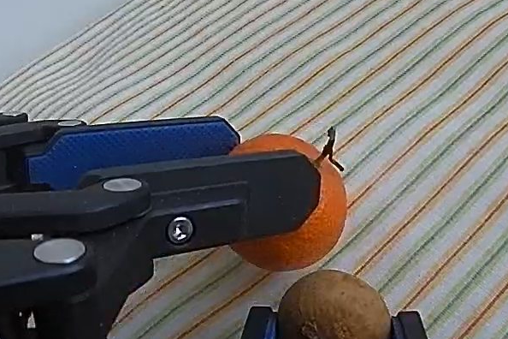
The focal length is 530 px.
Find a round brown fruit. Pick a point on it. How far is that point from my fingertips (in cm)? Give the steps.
Where the fingertips would meet: pixel (331, 338), depth ≈ 12.9 cm
Round brown fruit: pixel (335, 327), depth ≈ 10.9 cm
Forward = object depth - fingertip depth = 10.9 - 12.9 = -2.0 cm
Right of the fingertips ≈ 0.1 cm
Down from the fingertips ≈ -0.8 cm
Total distance = √(forward² + right² + down²) = √((-2.0)² + 0.1² + (-0.8)²) = 2.2 cm
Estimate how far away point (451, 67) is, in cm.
19.1
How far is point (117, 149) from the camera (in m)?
0.116
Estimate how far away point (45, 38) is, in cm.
25.5
